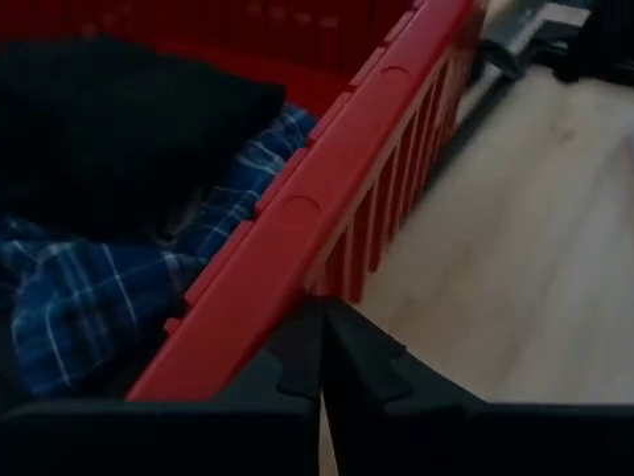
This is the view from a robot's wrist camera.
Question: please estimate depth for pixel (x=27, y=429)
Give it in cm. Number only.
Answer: 3.3

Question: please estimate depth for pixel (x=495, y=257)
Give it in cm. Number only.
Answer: 38.2

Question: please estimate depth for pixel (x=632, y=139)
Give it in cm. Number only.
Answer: 47.6

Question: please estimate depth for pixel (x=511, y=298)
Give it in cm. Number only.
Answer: 35.6

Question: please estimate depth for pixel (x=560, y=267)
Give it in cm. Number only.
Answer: 37.4

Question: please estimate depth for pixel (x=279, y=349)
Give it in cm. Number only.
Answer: 7.4

